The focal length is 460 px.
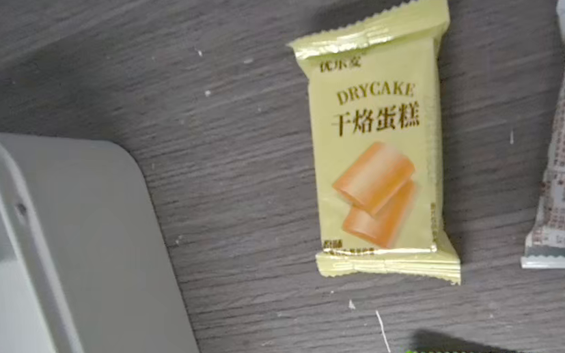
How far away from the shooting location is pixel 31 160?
0.19 meters

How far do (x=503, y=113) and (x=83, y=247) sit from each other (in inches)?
6.13

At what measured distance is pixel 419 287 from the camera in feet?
0.54

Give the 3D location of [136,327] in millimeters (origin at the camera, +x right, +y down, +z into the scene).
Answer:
(-54, 56, 195)

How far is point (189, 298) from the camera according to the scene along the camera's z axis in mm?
221

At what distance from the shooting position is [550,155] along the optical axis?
0.13m

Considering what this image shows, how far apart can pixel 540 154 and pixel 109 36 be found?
184mm

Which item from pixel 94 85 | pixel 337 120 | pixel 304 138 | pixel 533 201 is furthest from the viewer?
pixel 94 85

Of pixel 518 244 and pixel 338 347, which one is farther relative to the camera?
pixel 338 347

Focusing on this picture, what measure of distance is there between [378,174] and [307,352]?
0.08 meters

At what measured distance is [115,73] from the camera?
235mm

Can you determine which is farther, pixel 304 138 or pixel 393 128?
pixel 304 138

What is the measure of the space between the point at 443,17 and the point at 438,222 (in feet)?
0.20

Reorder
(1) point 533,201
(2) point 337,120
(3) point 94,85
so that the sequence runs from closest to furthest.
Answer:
1. (1) point 533,201
2. (2) point 337,120
3. (3) point 94,85

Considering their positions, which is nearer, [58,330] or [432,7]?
[432,7]

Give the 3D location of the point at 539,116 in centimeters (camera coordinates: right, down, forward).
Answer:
(8.5, -2.0, 14.3)

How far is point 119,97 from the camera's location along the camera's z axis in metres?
0.23

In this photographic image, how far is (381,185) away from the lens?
15.7cm

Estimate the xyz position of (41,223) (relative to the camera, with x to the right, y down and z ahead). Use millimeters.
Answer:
(-76, 17, 180)

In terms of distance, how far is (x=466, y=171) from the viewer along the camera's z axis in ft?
0.51

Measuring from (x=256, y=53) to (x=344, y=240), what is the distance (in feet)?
0.26

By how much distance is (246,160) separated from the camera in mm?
203

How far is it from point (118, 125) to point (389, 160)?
0.13m
